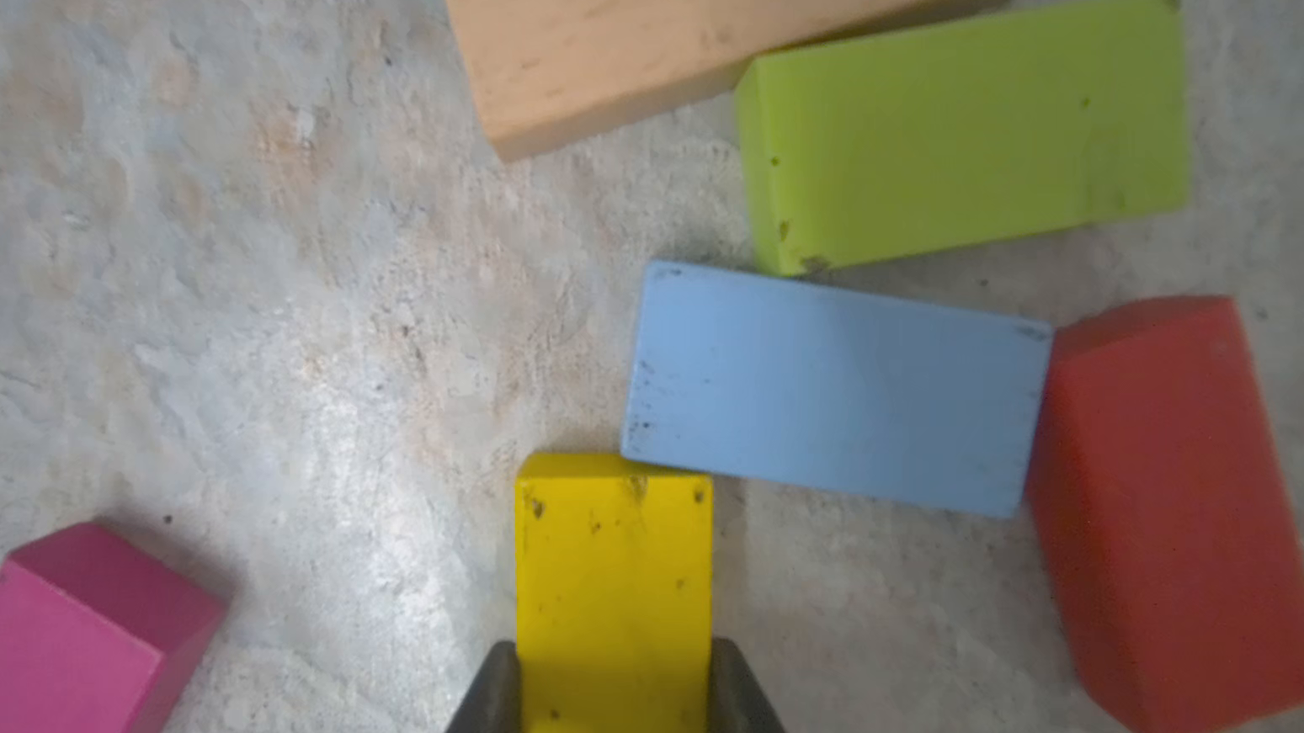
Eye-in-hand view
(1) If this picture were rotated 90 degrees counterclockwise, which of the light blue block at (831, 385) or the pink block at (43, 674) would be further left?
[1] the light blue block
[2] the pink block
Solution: 1
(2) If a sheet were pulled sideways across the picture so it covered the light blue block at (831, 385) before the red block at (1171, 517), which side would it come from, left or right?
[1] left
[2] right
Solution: 1
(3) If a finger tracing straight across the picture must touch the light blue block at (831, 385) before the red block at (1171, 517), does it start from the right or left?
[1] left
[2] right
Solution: 1
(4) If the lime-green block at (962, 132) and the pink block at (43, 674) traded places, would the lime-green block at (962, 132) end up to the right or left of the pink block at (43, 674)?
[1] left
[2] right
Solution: 1
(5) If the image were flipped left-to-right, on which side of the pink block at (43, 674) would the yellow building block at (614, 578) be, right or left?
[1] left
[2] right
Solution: 1
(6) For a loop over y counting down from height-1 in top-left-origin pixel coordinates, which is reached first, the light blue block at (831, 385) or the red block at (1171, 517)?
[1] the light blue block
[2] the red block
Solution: 2
